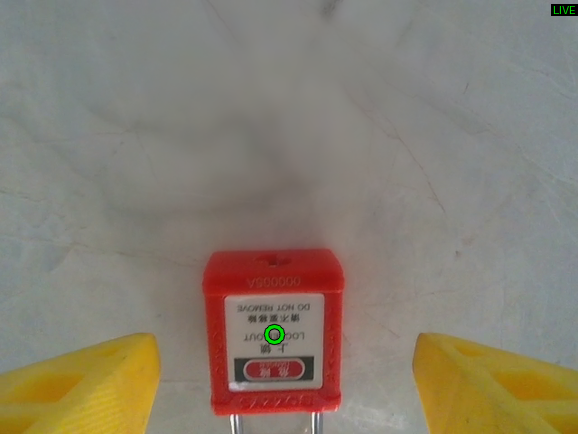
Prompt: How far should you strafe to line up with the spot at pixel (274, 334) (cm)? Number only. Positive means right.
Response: -0.3

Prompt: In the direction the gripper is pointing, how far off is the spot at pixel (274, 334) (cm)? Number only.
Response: 0.6

